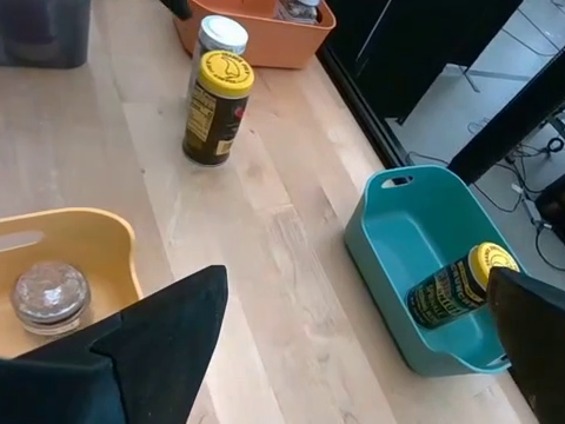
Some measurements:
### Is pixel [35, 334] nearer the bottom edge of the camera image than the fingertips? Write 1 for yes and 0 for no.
1.

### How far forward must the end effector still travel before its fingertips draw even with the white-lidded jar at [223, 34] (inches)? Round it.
12 inches ahead.

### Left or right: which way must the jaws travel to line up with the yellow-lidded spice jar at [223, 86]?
For the yellow-lidded spice jar at [223, 86], it's left.

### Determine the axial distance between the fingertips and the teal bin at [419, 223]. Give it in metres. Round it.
Roughly 0.34 metres ahead of the tips.

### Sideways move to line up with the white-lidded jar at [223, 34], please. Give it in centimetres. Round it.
Around 10 centimetres to the left.

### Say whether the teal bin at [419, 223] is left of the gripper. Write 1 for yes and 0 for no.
0

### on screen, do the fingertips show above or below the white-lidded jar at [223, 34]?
In the shot, the fingertips are below the white-lidded jar at [223, 34].

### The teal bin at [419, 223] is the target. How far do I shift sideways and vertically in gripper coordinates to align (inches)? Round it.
Shift 4 inches to the right and 5 inches down.

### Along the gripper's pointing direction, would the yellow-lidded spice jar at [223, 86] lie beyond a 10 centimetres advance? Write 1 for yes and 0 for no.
1

